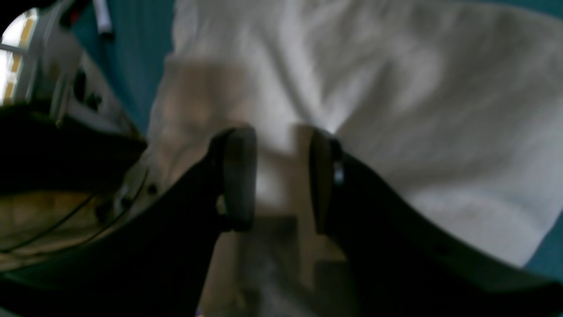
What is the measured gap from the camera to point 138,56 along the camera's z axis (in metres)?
0.250

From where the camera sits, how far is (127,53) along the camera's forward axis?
0.264 m

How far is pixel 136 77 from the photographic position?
250 mm

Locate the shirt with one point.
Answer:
(418,109)
